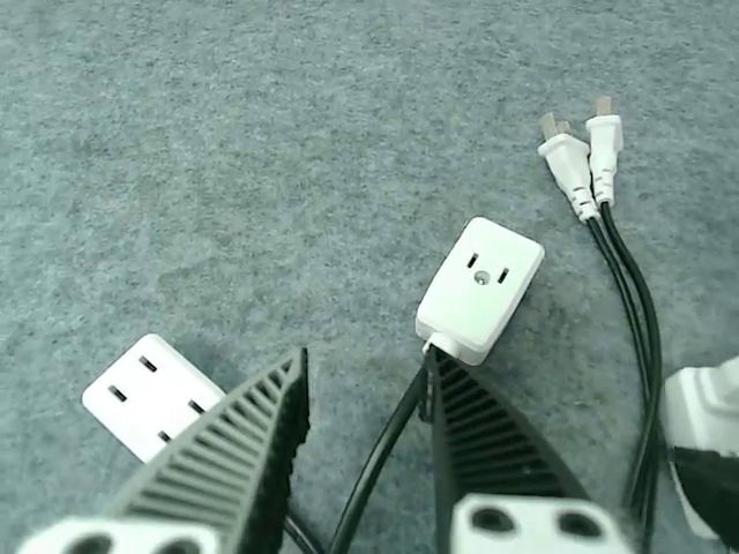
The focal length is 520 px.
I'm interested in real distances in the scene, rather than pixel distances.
range the point at column 284, row 294 to the point at column 410, row 49:
11.1 centimetres
farther item, the point at column 410, row 49 vs the point at column 343, row 374:
the point at column 410, row 49
measured depth of the point at column 163, row 150:
19.0 centimetres
